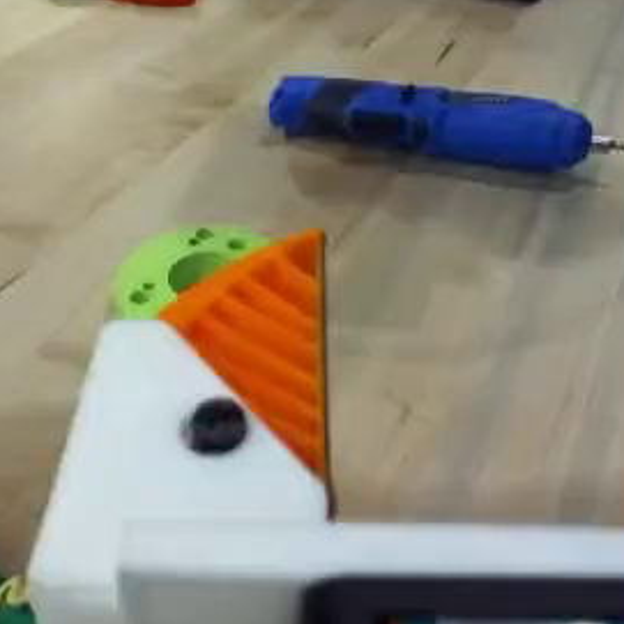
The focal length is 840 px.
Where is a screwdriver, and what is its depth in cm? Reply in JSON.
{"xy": [475, 127], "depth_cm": 51.8}
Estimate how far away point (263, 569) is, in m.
0.10
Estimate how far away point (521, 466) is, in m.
0.35
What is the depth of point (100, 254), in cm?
45.3
